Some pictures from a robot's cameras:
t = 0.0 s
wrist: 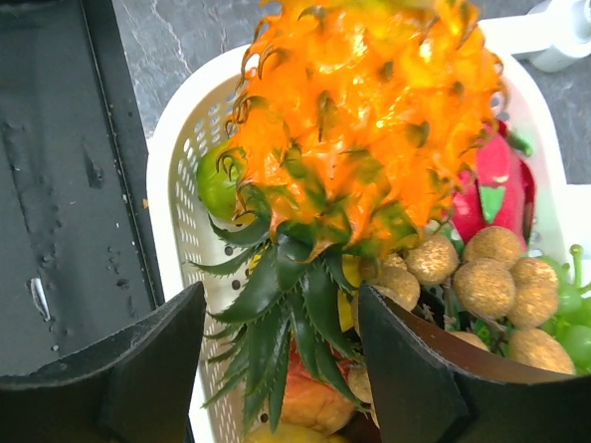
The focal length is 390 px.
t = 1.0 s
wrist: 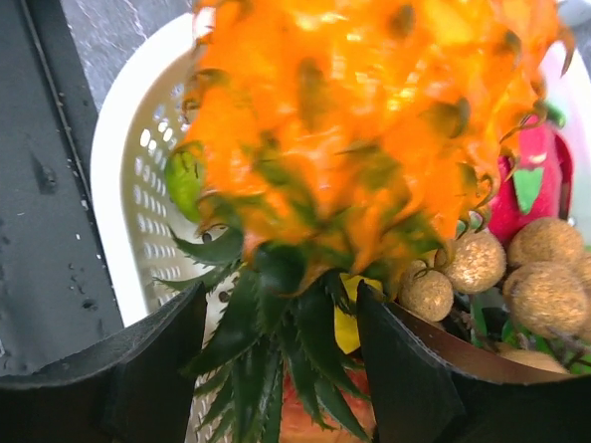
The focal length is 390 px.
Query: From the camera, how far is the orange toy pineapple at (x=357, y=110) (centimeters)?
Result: Estimated at 7.9 centimetres.
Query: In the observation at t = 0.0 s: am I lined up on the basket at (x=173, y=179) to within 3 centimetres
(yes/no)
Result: no
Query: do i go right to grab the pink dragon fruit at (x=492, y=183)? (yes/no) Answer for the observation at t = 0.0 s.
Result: yes
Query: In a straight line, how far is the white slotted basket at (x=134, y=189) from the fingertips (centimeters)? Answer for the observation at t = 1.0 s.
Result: Around 7.0 centimetres, I'd say.
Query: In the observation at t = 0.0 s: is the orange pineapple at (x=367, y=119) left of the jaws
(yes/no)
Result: no
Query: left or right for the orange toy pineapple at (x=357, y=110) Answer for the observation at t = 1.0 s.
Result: Right for the orange toy pineapple at (x=357, y=110).
